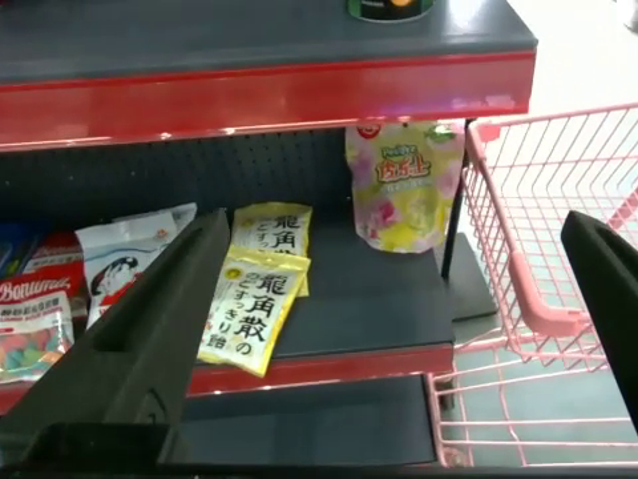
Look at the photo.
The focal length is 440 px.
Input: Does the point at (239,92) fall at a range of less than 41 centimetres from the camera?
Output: yes
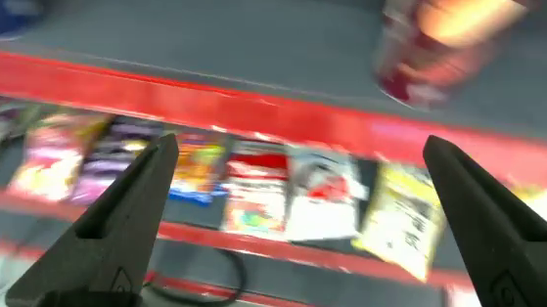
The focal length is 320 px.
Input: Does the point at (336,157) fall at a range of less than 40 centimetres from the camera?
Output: no
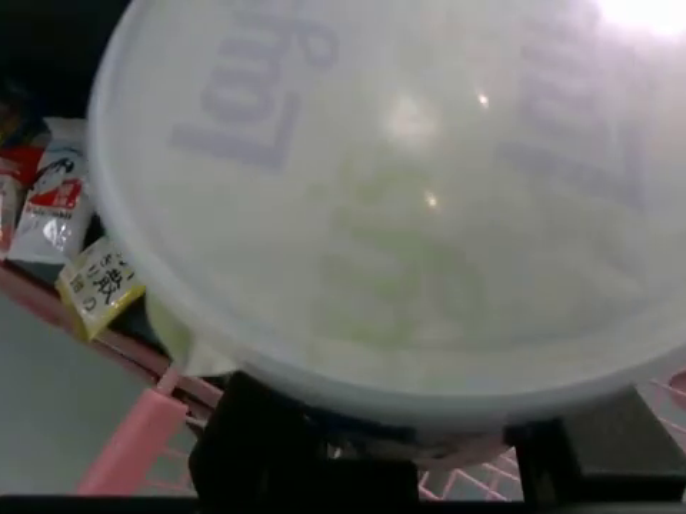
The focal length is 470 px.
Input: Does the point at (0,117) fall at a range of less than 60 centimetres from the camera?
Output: no
